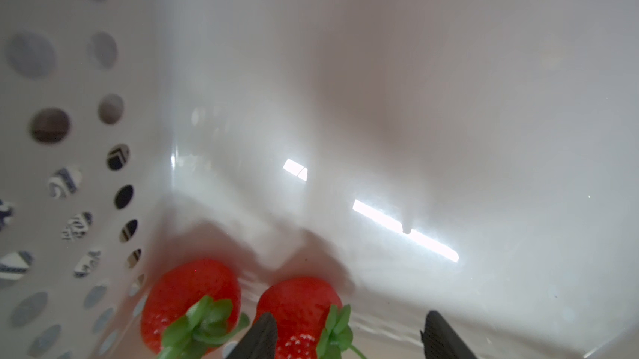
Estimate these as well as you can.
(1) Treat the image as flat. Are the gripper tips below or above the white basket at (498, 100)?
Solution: The gripper tips appear below the white basket at (498, 100) in the image.
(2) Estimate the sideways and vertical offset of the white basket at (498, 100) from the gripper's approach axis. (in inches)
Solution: Move the gripper 1.9 in right and 2.9 in up.
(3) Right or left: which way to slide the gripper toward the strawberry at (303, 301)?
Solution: For the strawberry at (303, 301), it's left.
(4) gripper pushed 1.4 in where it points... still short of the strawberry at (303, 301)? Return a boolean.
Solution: false
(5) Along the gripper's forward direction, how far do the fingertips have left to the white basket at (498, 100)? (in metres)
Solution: Approximately 0.024 m.
